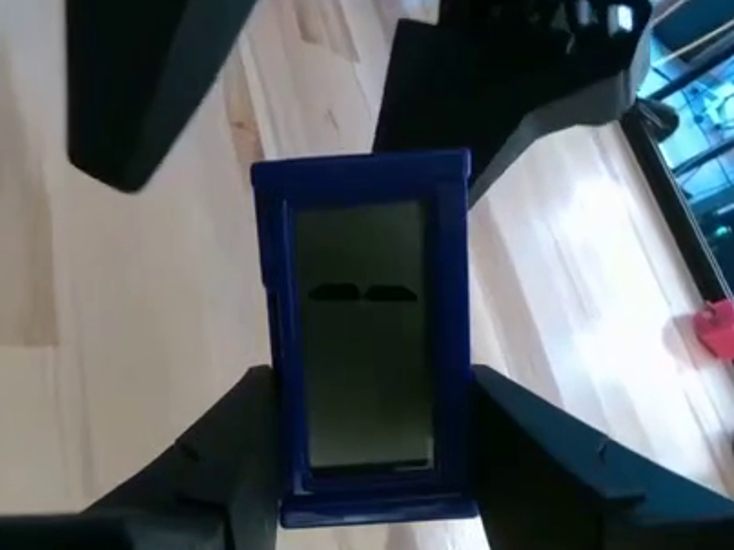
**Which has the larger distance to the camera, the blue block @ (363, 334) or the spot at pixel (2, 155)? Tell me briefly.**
Looks like the spot at pixel (2, 155).

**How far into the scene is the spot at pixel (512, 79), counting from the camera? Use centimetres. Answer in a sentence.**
Its depth is about 14.8 cm.

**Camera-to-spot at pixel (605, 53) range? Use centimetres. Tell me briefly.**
Depth: 14.7 cm.

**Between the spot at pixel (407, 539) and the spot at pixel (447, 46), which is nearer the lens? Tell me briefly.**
The spot at pixel (447, 46).

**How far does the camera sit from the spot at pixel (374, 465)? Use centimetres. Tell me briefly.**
Around 10.2 cm.

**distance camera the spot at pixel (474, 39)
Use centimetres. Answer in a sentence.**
The spot at pixel (474, 39) sits about 15.5 cm away.

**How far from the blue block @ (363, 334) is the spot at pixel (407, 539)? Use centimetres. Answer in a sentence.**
I'd say 15.9 cm.

